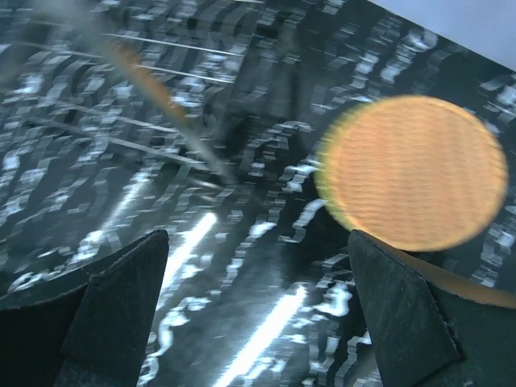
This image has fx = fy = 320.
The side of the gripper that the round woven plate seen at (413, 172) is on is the right.
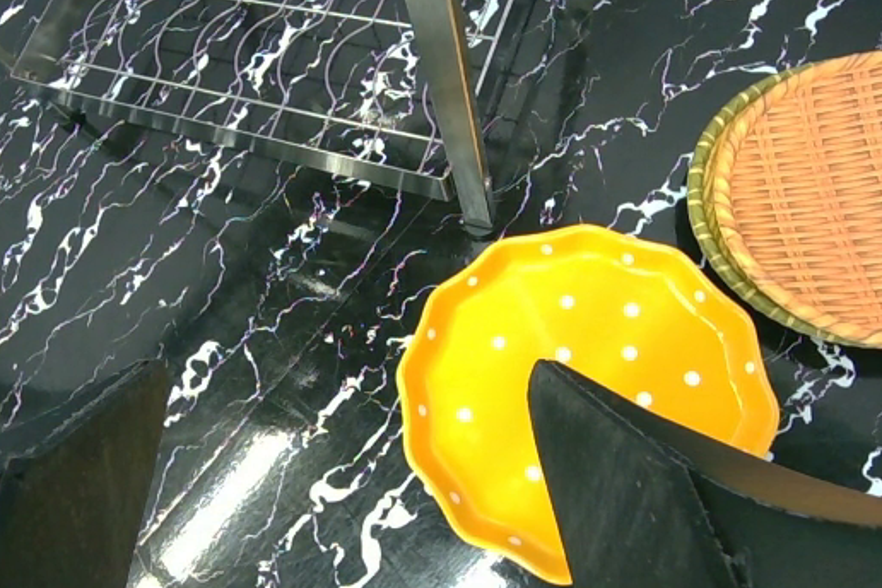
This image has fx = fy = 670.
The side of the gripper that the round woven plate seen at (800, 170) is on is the right.
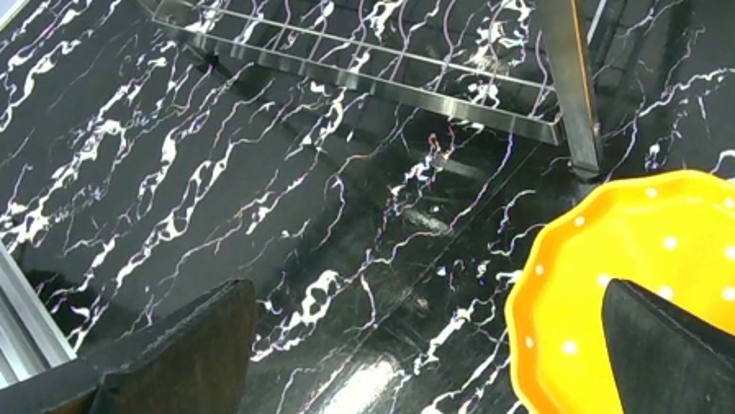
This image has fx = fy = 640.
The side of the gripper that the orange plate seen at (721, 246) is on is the right.
